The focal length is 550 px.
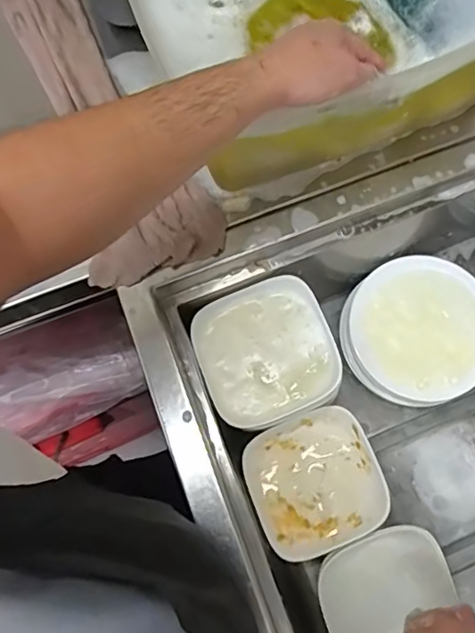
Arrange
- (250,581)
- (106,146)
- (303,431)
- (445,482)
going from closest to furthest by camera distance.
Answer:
(106,146), (250,581), (303,431), (445,482)

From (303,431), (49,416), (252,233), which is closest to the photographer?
(252,233)

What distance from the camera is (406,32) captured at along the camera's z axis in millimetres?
496

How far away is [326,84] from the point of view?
43.4 cm

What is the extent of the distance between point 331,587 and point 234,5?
0.652m

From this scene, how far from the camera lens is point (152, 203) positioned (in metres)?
0.425

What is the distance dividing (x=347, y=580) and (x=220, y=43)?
611mm

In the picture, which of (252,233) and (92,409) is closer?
(252,233)

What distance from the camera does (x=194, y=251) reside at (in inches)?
23.55

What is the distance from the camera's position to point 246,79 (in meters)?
0.417

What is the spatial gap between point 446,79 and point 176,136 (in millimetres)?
291

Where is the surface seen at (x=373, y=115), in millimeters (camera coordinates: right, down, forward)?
(135, -200, 519)

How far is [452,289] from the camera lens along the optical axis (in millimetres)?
702

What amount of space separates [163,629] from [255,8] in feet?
1.698

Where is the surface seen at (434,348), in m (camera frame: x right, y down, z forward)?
(0.262, 0.042, 0.709)

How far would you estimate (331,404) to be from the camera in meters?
0.675

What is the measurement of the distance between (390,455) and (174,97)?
61.8 centimetres

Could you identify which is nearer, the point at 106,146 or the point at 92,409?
the point at 106,146

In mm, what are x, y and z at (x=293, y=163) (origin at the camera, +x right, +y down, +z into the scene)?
(61, -167, 582)

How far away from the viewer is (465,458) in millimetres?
797

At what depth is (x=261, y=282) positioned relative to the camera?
641 mm

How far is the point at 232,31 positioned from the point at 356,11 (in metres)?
0.123

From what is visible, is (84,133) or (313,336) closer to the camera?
(84,133)
